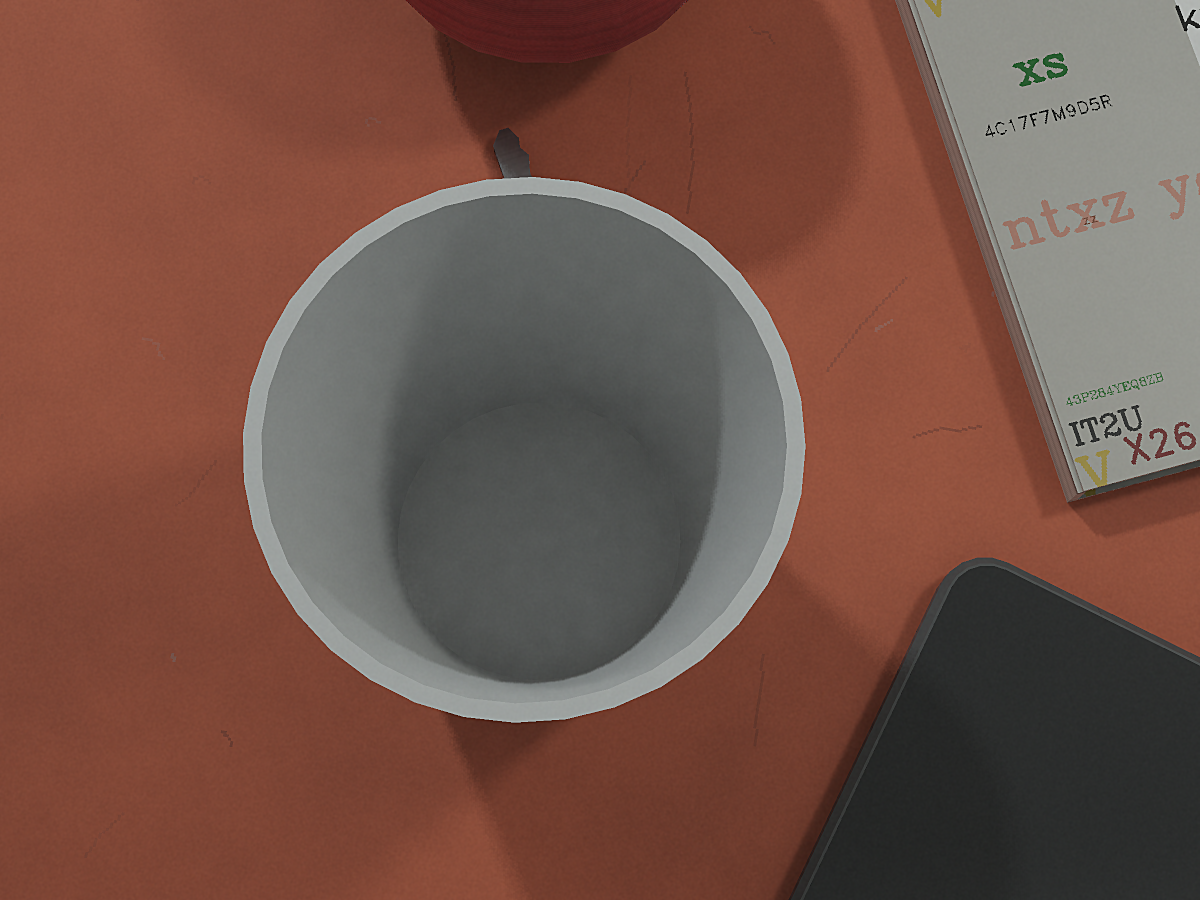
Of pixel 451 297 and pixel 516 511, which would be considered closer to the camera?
pixel 451 297

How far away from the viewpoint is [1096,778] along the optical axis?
1.197 feet

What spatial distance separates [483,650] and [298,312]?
0.096 metres

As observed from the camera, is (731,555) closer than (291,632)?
Yes

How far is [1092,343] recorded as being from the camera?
15.14 inches

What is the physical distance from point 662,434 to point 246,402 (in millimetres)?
89

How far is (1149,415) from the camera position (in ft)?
1.250

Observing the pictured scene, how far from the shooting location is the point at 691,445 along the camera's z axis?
1.180ft

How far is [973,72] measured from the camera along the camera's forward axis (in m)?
0.399

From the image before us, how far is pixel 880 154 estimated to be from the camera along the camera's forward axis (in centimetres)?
40.5

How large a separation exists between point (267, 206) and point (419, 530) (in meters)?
0.080

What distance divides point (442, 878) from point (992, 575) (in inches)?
4.94

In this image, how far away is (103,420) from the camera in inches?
15.37

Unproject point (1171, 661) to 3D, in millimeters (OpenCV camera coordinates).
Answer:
(114, 42, 370)

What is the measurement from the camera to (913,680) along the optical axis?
1.212 ft

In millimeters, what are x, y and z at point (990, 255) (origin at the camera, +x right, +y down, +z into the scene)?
(83, -41, 394)

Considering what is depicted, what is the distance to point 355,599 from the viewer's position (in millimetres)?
327

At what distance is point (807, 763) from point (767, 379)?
100 millimetres

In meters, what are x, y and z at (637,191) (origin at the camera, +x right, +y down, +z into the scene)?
(0.008, -0.056, 0.403)

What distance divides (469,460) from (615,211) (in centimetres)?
8.9
